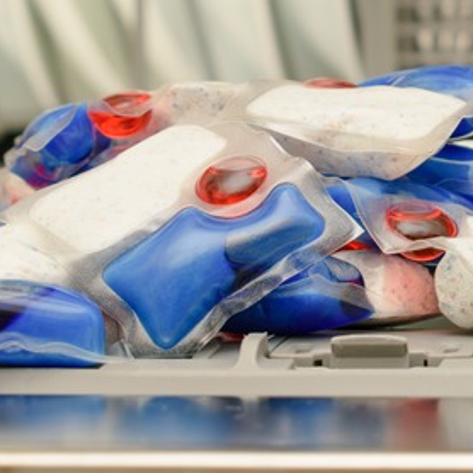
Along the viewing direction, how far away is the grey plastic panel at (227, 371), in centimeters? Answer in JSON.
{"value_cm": 44.1}
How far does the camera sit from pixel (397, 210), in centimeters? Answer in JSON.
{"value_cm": 48.3}
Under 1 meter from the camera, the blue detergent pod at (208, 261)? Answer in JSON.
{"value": true}
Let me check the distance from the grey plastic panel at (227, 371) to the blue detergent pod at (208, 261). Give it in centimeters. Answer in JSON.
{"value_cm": 2.4}
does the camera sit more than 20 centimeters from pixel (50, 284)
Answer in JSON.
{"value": true}
